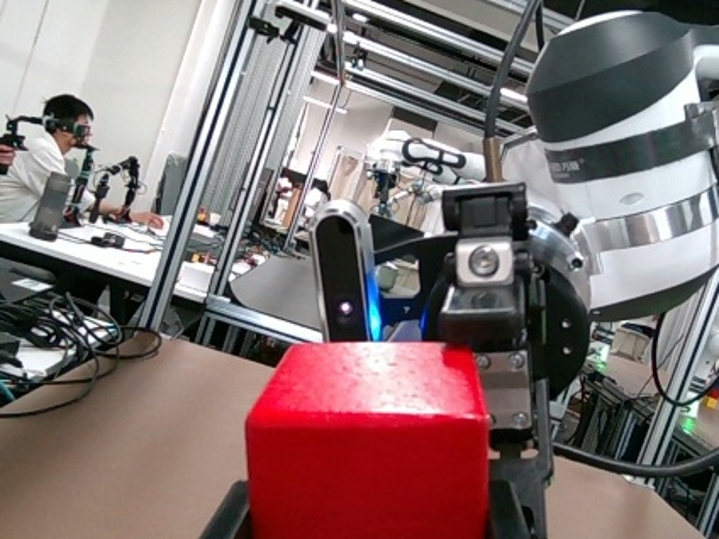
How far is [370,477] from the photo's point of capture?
0.136m

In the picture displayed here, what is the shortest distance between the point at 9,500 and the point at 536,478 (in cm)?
65.3

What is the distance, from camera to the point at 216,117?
146.0 centimetres

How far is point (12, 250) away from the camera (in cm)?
211.2

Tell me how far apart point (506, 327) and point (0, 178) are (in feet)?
9.535

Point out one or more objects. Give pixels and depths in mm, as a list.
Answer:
- red block (367, 483): 136 mm

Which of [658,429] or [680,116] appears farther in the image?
[658,429]

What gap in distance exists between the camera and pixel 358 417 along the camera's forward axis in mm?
136

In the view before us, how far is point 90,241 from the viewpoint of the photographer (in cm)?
242.3

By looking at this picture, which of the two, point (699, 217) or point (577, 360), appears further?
point (699, 217)

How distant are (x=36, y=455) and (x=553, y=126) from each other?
2.413 ft

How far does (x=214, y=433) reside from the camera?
3.423 feet

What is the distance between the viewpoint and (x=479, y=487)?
13.5cm

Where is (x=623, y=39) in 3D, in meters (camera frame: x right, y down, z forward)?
(0.142, -0.124, 0.343)

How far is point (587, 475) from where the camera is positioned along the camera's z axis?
1.428 meters

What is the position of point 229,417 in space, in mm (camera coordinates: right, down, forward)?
(-217, 250, 1130)

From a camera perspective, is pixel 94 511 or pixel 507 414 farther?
pixel 94 511

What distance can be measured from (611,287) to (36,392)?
90.1 centimetres
